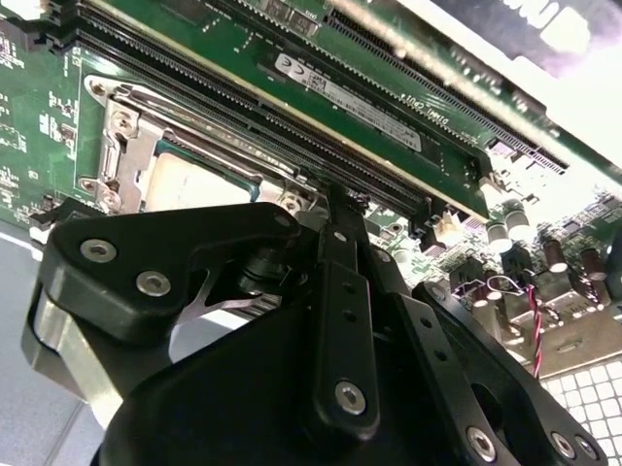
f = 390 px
Let me know the depth of the spot at pixel 333,400. Use a full sentence.
=> The distance from the camera to the spot at pixel 333,400 is 6.1 centimeters.
depth of the spot at pixel 85,251
Use a full sentence.
=> The depth at the spot at pixel 85,251 is 6.9 centimeters.
need distance the spot at pixel 495,268 to the spot at pixel 92,46
Use a full sentence.
=> In the real scene, the spot at pixel 495,268 and the spot at pixel 92,46 are separated by 17.7 centimeters, point to point.
What distance separates the spot at pixel 369,201 from the camera? Use a full sentence.
=> The spot at pixel 369,201 is at a depth of 15.4 centimeters.
What distance separates the spot at pixel 394,147 from the camera? Tell me briefly.
=> The spot at pixel 394,147 sits 10.7 centimeters from the camera.
Checking: how far is the spot at pixel 92,46 from my camera right now? Use a full sentence.
=> The camera sees the spot at pixel 92,46 at a depth of 12.1 centimeters.
